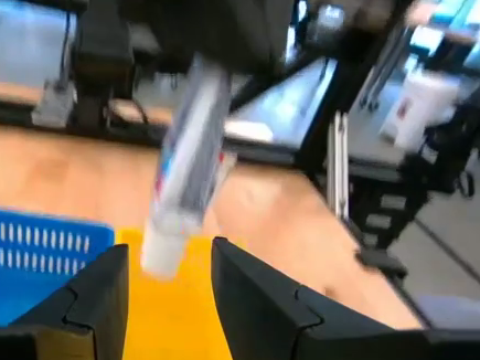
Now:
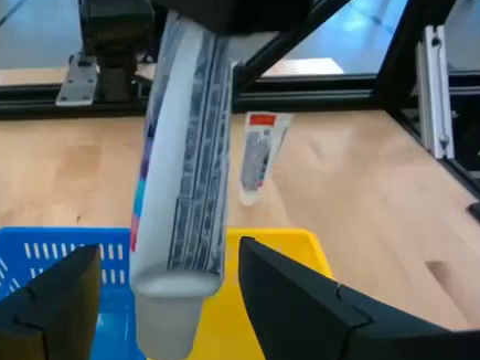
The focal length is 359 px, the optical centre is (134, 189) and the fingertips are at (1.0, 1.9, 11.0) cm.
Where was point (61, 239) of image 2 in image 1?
[37, 224]
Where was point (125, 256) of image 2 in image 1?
[91, 249]
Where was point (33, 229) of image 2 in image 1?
[12, 211]
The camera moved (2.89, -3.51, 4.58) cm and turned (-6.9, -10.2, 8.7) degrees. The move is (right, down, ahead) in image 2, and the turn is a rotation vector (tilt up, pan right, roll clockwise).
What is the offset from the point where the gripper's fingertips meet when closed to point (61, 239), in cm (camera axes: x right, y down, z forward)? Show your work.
Match in image 1: (37, 224)
Lens distortion: small
Corrected for the turn = (37, 224) rotated by (6.9, 10.2, -8.7) degrees = (106, 189)
Disparity in y = 189 − 239 = -50 px
Pixels from centre = 189 − 189 = 0 px
Depth = (focal length × move down − pixels from centre × move ahead) / disparity = (359 × (-3.51) − 0 × 4.58) / (-50) = (-1260.09 − 0) / (-50) = -1260.09 / (-50) = 25.2 cm
Right of the camera = (x − centre x) × depth / focal length = (61 − 134) × 25.2 / 359 = -5.1 cm
Down from the camera = (y − centre y) × depth / focal length = (239 − 189) × 25.2 / 359 = 3.5 cm
Offset = (right, down, depth) − fingertips = (-5.1, 3.5, 25.2) − (1.0, 1.9, 11.0) = (-6.1, 1.6, 14.2) cm
Between the fingers? no
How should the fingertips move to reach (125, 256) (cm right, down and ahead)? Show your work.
Match in image 1: (91, 249)
Lens distortion: small
Corrected for the turn = (91, 249) rotated by (6.9, 10.2, -8.7) degrees = (161, 206)
Disparity in y = 206 − 256 = -50 px
Pixels from centre = 206 − 189 = 17 px
Depth = (focal length × move down − pixels from centre × move ahead) / disparity = (359 × (-3.51) − 17 × 4.58) / (-50) = (-1260.09 − 77.86) / (-50) = -1337.95 / (-50) = 26.8 cm
Right of the camera = (x − centre x) × depth / focal length = (125 − 134) × 26.8 / 359 = -0.7 cm
Down from the camera = (y − centre y) × depth / focal length = (256 − 189) × 26.8 / 359 = 5.0 cm
Offset = (right, down, depth) − fingertips = (-0.7, 5.0, 26.8) − (1.0, 1.9, 11.0) = (-1.7, 3.1, 15.8) cm
Between the fingers? no
